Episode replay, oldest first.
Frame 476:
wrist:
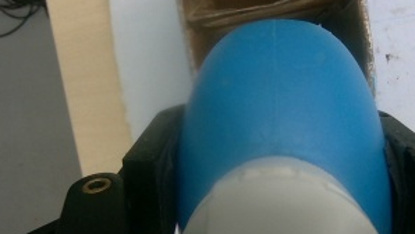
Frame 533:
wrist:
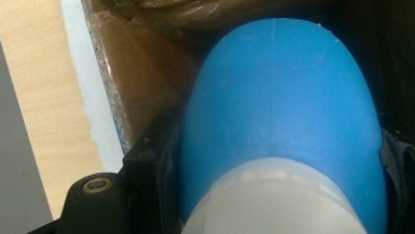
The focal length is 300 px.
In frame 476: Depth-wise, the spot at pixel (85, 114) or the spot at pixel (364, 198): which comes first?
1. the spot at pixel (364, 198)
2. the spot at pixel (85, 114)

1

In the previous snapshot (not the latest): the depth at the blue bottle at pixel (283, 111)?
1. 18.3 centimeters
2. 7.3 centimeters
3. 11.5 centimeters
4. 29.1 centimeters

2

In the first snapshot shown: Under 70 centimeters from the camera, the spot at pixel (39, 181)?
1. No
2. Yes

1

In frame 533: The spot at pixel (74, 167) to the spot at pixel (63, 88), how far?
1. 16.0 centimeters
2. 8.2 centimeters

2

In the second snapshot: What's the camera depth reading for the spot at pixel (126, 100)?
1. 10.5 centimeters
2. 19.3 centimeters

1

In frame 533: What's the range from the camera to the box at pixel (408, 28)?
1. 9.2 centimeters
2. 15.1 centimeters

1

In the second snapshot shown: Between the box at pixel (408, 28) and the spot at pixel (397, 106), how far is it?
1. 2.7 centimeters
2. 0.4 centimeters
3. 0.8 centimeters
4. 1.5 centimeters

1

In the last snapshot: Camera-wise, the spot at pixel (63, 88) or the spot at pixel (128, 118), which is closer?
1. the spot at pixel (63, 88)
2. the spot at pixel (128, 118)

2

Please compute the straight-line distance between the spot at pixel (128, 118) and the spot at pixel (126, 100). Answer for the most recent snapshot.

0.6 centimeters

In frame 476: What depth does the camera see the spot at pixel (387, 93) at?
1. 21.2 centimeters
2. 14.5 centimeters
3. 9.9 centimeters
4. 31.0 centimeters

4

